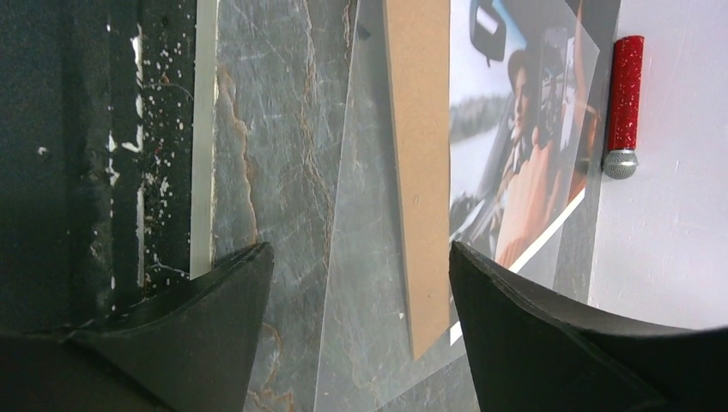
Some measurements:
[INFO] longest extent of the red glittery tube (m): 0.18
